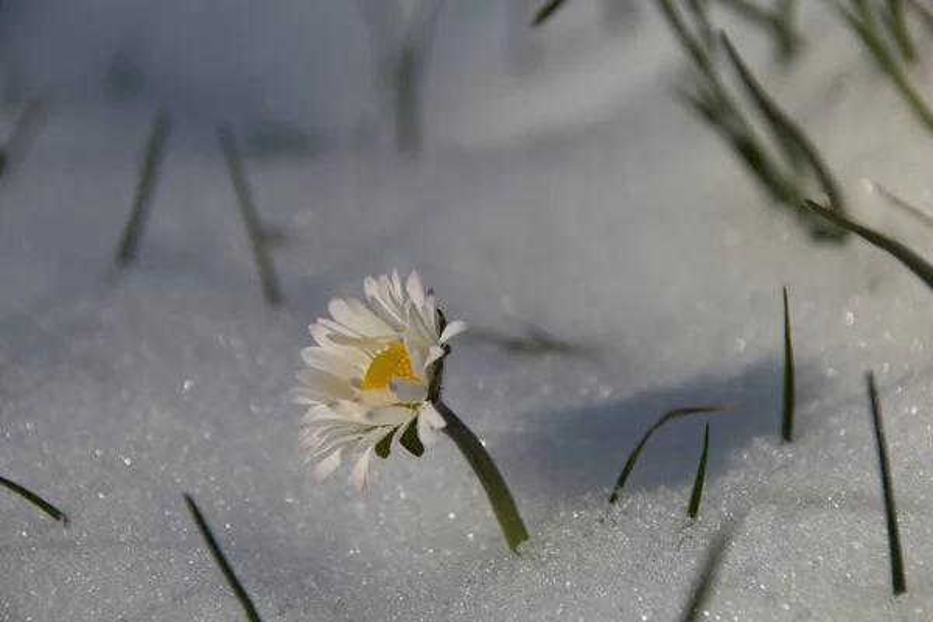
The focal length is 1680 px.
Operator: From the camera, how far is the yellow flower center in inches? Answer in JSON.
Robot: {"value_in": 6.4}
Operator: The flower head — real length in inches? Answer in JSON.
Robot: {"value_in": 0.9}
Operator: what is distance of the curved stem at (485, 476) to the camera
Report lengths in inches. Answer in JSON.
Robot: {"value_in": 6.4}
